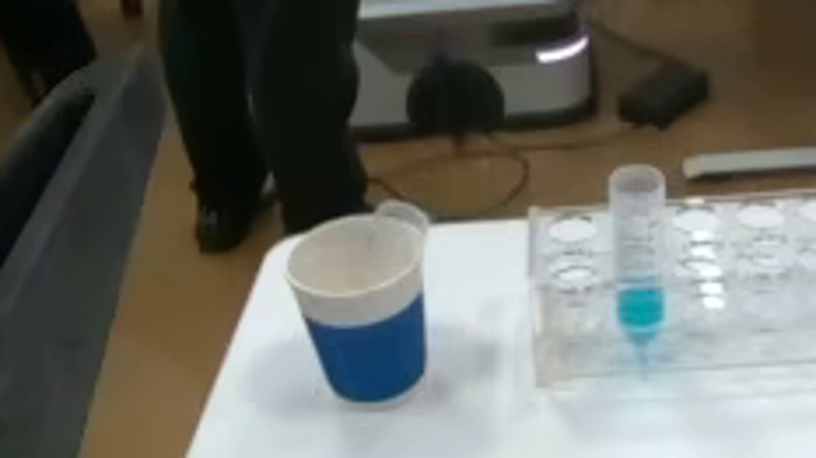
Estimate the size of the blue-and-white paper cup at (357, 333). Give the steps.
Real span ≈ 10.4 cm
Edges: (357, 218), (357, 400)
Span in the image = 400 - 218 = 182 px
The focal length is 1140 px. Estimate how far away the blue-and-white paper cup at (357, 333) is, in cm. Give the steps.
Distance = focal length · real span / span in the image = 1140 · 10.4 / 182 = 65.1 cm
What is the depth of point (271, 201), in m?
2.21
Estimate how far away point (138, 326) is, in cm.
194.2
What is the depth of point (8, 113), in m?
2.74
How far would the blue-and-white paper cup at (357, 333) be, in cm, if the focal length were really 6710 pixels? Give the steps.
Distance = focal length · real span / span in the image = 6710 · 10.4 / 182 = 383.4 cm
